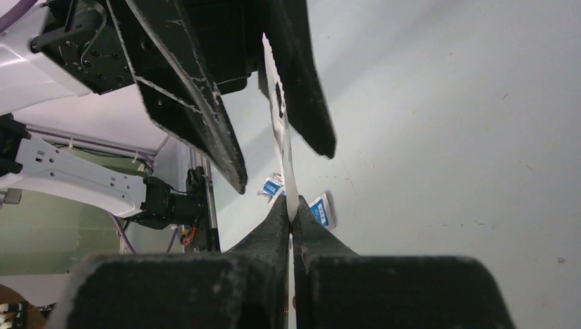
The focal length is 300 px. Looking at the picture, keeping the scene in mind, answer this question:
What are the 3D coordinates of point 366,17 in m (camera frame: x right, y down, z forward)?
(0.103, -0.207, 0.409)

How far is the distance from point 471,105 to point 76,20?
343 mm

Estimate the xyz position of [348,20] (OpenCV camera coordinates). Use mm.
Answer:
(82, -215, 434)

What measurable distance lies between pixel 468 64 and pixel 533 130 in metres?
0.093

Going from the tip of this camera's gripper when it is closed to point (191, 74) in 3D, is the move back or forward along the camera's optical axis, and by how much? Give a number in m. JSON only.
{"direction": "back", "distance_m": 0.038}

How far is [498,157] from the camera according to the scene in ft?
0.866

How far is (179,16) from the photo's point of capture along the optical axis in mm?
112

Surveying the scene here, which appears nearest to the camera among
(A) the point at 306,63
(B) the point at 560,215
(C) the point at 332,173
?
(A) the point at 306,63

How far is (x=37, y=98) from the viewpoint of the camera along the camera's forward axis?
25.1 cm

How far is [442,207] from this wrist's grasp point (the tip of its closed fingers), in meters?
0.205

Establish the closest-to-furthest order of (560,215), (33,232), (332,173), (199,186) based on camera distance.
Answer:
1. (560,215)
2. (332,173)
3. (199,186)
4. (33,232)

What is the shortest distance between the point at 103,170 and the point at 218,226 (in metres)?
0.223

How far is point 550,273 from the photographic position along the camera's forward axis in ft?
0.737

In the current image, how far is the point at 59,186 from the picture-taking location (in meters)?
0.410

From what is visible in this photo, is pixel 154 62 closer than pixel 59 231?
Yes

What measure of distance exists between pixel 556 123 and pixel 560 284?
0.417 feet

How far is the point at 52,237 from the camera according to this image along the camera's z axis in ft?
5.172

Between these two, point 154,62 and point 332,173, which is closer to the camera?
point 154,62

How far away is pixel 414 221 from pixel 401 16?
0.833 ft

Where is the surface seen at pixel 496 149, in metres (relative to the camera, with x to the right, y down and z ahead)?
(0.186, -0.015, 0.266)

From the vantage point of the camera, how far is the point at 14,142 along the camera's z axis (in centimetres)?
36.3

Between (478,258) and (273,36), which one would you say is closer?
(273,36)

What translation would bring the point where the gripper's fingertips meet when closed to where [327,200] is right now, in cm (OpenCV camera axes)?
(4.7, 2.9, 24.5)

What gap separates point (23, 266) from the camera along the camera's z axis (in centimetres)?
160.3

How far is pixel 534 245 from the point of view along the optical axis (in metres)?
0.234

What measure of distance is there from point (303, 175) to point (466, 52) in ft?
0.819

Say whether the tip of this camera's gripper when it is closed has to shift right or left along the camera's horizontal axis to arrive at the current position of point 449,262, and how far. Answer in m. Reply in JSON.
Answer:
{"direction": "right", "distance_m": 0.019}
